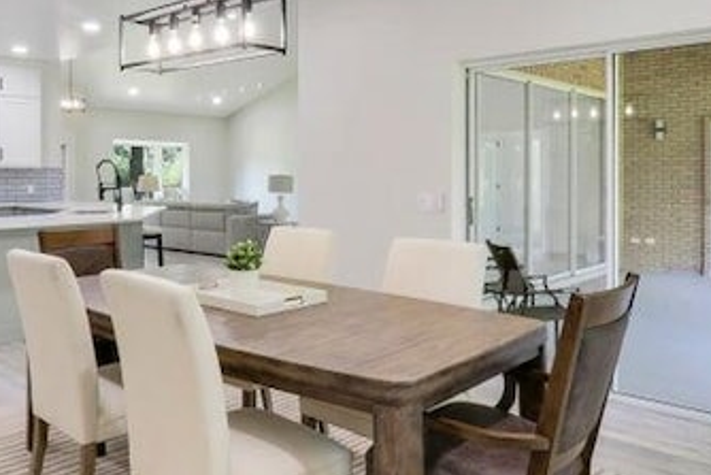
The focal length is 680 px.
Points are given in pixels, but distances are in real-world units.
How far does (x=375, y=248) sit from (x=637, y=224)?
3.69 m

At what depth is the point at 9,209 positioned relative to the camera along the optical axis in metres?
7.07

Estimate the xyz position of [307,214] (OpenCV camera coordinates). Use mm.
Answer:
(-371, -180, 5046)

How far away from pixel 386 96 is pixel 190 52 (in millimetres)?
1967

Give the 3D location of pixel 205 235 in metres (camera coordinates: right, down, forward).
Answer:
(-2.25, -0.04, 9.93)

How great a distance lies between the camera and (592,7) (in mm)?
3751

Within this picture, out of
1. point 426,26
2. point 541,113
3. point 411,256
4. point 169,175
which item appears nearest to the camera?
point 411,256

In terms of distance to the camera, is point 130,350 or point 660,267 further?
point 660,267

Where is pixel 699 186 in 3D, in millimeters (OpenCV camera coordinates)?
(3398, -537, 7344)

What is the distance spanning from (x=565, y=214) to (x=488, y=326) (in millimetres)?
4136

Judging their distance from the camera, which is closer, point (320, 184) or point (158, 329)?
point (158, 329)

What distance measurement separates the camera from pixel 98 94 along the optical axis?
36.9 ft

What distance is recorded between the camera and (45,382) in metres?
2.36

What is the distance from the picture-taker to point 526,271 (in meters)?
5.36

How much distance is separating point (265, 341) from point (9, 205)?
21.2 ft

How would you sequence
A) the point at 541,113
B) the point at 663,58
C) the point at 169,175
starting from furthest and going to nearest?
1. the point at 169,175
2. the point at 663,58
3. the point at 541,113

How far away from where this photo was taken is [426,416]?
1.96m

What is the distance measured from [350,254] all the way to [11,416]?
95.4 inches

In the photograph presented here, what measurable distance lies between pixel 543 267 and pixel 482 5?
2.67 meters

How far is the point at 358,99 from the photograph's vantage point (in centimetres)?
475

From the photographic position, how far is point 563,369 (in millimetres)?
1696

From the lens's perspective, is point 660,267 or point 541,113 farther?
point 660,267

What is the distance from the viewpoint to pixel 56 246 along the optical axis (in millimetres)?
3146
